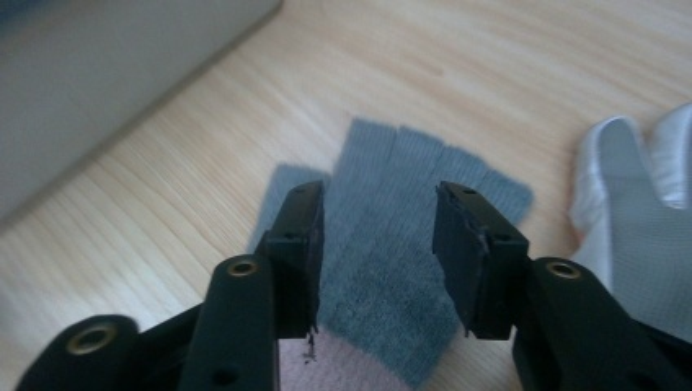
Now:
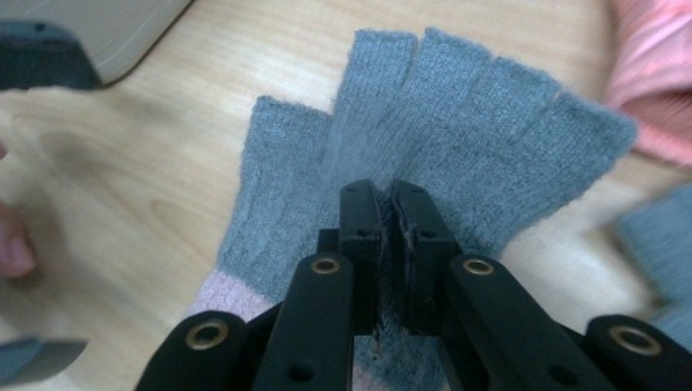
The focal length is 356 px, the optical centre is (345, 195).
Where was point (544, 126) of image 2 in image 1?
moved
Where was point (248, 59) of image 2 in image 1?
[122, 260]
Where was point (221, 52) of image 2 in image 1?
[97, 239]
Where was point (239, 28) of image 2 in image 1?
[130, 208]
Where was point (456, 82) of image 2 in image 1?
moved
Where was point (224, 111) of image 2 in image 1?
hidden
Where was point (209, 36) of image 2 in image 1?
[95, 210]
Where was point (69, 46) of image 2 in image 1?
moved
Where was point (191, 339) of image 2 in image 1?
on the gripper
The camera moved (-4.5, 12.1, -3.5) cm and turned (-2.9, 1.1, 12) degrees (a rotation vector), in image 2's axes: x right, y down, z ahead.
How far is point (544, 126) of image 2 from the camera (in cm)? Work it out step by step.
Same point in image 1: it moved, so can't triangulate
Depth by eye ≈ 10.1 cm
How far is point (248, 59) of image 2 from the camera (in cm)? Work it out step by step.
Same point in image 1: (122, 260)
Lens distortion: small
Without the rotation = (122, 260) rotated by (2.9, -1.1, -12) degrees = (132, 288)
Shift in y = 288 - 59 = 229 px
Pixels from centre = 288 - 195 = 93 px
Depth = (focal length · move down - pixels from centre · move ahead) / shift = (356 · 12.1 - 93 · (-3.5)) / 229 = (4307.6 - (-325.5)) / 229 = 4633.1 / 229 = 20.2 cm
